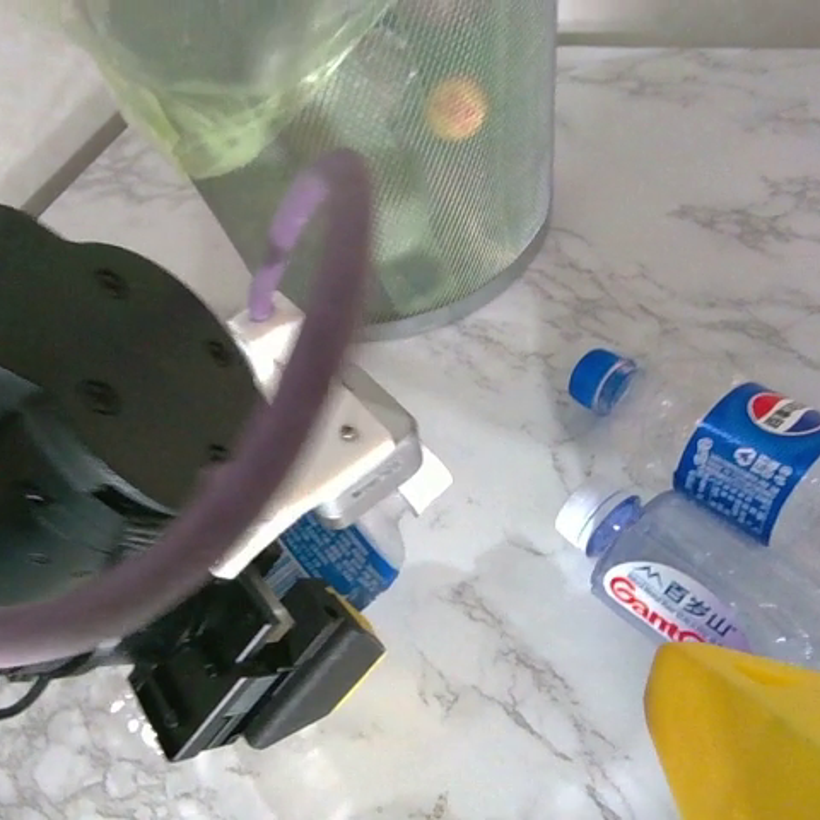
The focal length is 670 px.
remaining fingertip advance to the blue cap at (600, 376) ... 23.6cm
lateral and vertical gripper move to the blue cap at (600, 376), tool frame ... 13.6cm right; 4.7cm down
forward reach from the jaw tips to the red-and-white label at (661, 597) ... 12.8cm
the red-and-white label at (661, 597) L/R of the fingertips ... right
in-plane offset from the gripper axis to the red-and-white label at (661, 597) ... 12.7cm right; 9.2cm down
